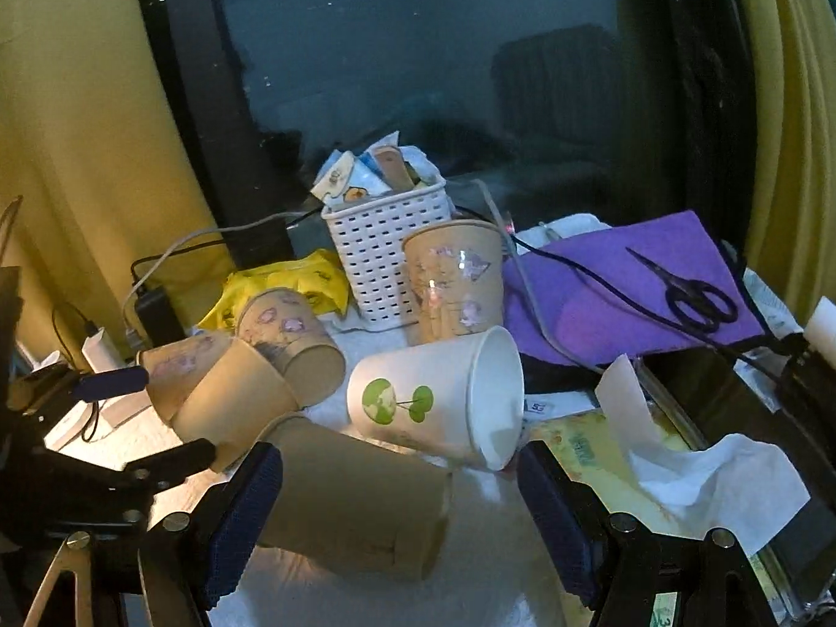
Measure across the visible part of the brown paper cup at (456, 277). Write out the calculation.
Physical size ~ 6.0 cm
Edges: (412, 287), (500, 269)
Size in pixels = sqrt((500 - 412)**2 + (287 - 269)**2) = 90 px
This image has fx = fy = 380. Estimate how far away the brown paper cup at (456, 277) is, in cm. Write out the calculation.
Distance = focal length * physical size / size in pixels = 380 * 6.0 / 90 = 25.3 cm
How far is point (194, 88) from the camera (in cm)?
28.7
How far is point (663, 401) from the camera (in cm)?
16.7
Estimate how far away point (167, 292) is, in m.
0.341
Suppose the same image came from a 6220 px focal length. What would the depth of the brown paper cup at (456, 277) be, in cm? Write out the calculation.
Distance = focal length * physical size / size in pixels = 6220 * 6.0 / 90 = 414.7 cm
